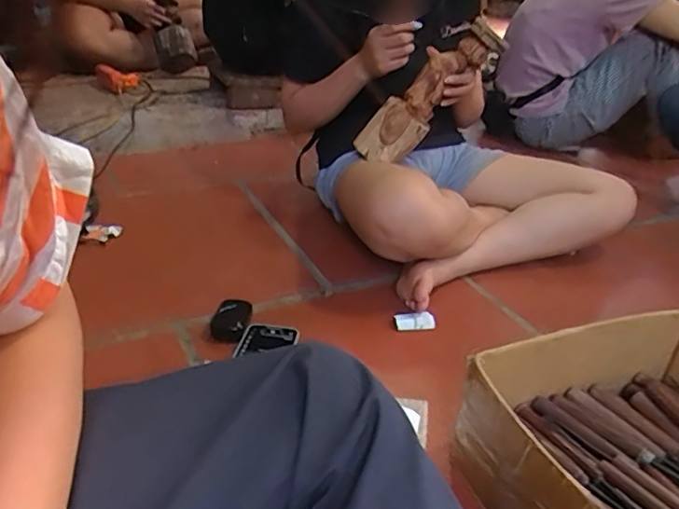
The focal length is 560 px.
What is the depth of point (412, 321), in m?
0.888
